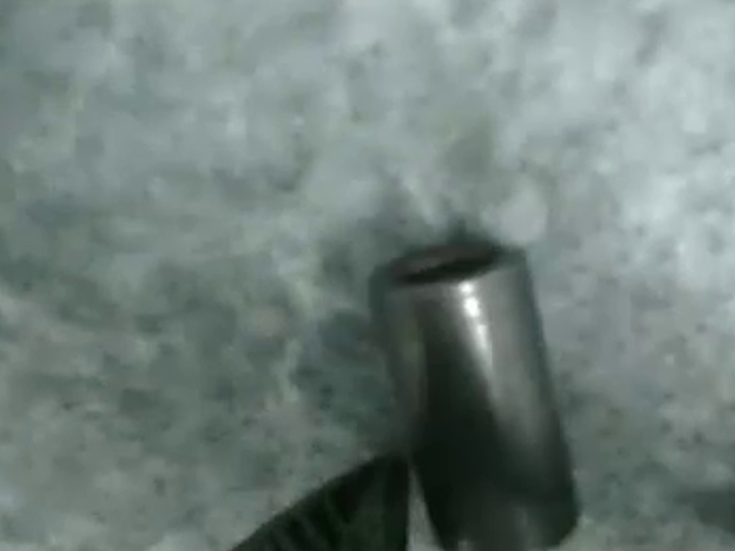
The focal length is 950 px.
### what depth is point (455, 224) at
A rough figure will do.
116 millimetres

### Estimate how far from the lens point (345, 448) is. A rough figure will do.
130 millimetres

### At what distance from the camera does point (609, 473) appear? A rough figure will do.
123 millimetres

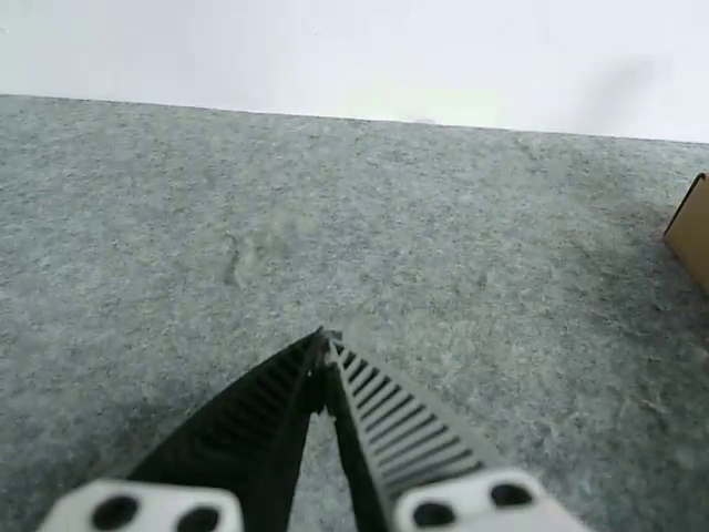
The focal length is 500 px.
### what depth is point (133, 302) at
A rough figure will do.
274 millimetres

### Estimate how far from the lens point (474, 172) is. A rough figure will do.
394 millimetres

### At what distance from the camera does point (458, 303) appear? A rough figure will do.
285 millimetres

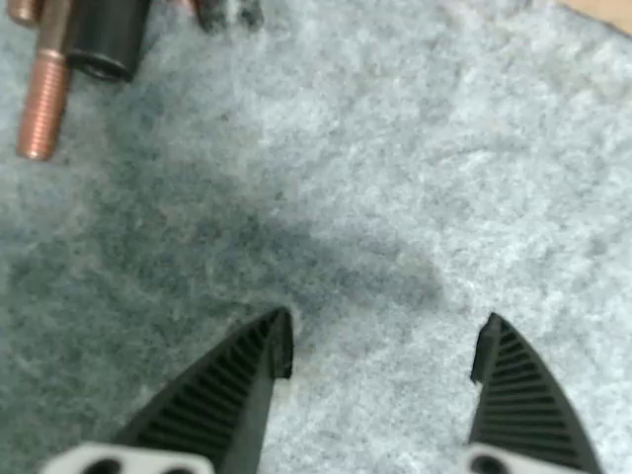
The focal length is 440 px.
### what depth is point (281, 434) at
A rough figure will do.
128 millimetres

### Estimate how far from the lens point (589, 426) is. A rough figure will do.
143 millimetres

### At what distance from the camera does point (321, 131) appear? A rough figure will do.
140 millimetres

